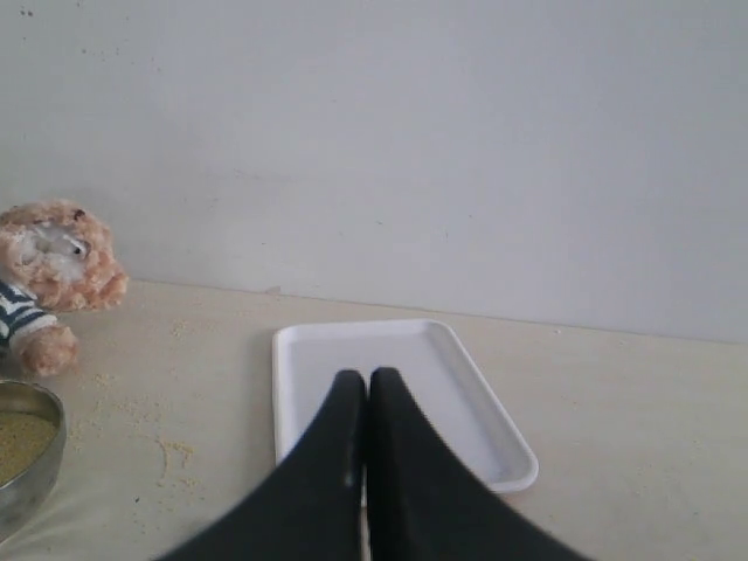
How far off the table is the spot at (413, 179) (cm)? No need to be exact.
Approx. 16cm.
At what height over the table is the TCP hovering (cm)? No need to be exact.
Approx. 24cm.
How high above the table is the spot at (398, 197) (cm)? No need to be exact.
Approx. 14cm.
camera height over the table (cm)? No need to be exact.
Approx. 31cm.
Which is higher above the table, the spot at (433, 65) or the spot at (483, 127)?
The spot at (433, 65).
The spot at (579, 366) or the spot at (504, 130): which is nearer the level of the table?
The spot at (579, 366).
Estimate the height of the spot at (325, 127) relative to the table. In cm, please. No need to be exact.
Approx. 22cm.
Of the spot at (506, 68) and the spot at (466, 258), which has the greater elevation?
The spot at (506, 68).
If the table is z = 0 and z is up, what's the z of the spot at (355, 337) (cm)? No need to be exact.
Approx. 0cm.
